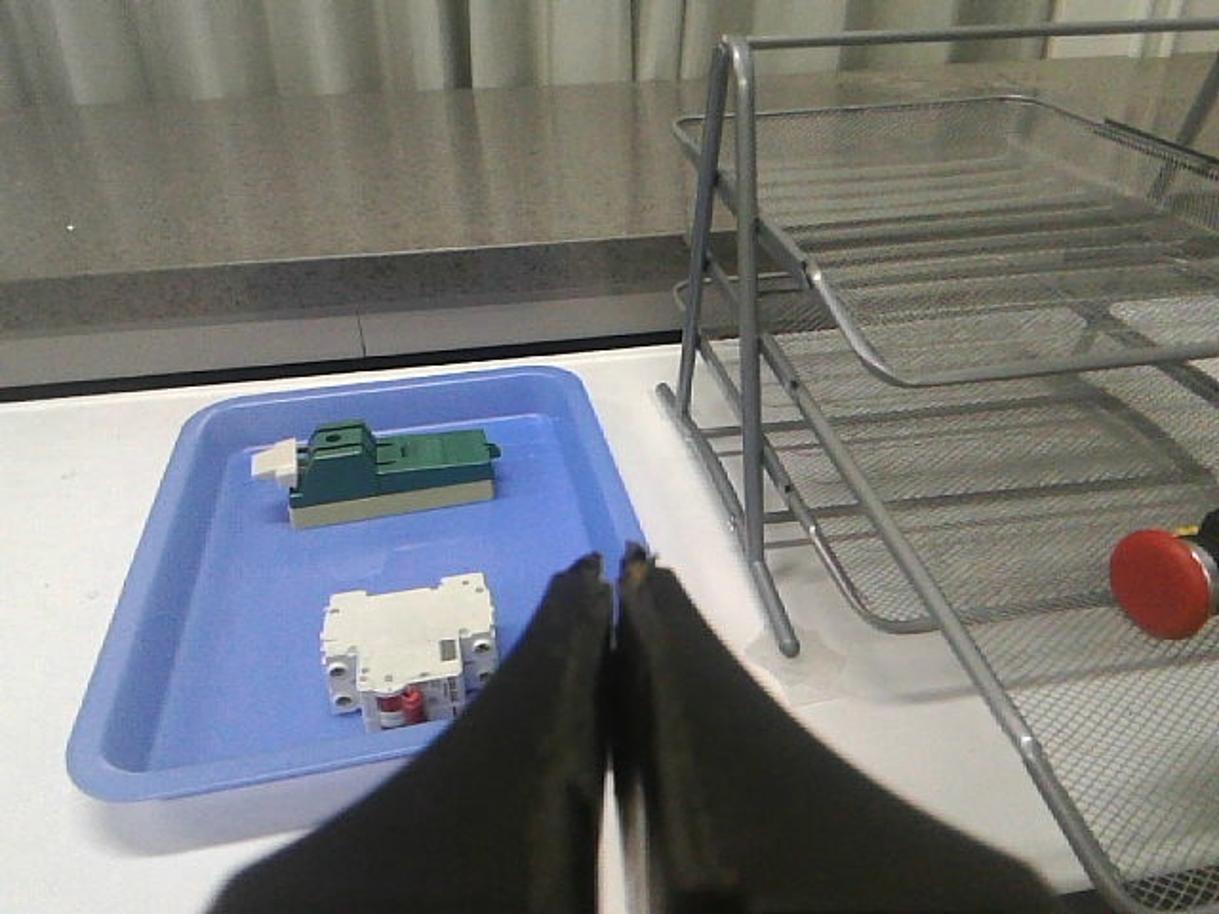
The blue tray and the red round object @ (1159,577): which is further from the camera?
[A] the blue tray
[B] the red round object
[A]
